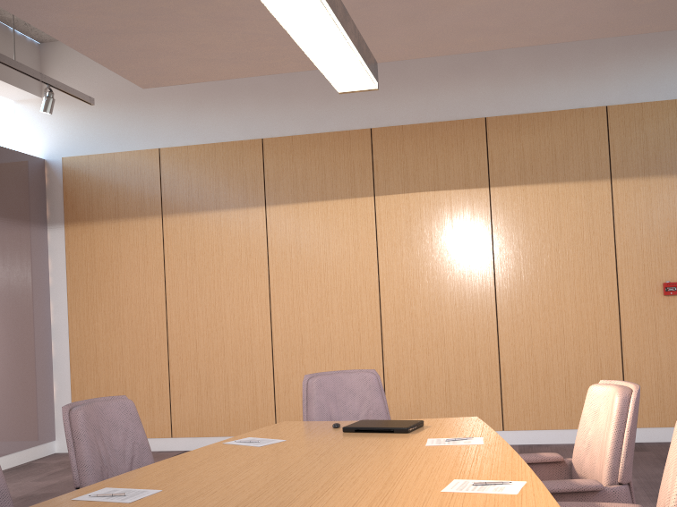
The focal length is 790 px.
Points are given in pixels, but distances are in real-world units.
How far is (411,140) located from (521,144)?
3.36 ft

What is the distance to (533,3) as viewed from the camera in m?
4.79

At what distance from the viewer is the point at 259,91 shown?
26.0ft

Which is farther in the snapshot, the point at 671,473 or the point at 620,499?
the point at 620,499

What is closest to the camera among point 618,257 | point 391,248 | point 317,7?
point 317,7

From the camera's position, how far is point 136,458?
3.80m

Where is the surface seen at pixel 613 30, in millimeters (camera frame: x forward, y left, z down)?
(5338, -1850, -1496)

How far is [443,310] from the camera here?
738 cm

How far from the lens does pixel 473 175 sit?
24.3 ft

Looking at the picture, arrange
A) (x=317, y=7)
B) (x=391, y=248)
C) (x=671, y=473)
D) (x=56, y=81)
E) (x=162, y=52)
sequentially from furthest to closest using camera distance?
(x=391, y=248)
(x=56, y=81)
(x=162, y=52)
(x=317, y=7)
(x=671, y=473)

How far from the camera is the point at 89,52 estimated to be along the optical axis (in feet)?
17.5

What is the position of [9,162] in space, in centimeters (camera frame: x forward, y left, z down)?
(780, 317, -88)

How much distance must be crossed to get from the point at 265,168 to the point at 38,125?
2530mm

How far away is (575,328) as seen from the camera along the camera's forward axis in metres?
7.11

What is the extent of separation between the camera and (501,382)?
23.7ft

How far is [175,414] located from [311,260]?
2.06 meters

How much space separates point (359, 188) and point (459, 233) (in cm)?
106

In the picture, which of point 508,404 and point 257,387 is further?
point 257,387

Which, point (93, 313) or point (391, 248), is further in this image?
point (93, 313)

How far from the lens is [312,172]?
7.74 metres

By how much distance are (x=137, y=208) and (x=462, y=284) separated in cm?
336

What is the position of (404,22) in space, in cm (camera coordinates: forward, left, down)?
(503, -41, -145)

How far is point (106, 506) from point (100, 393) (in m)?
5.95
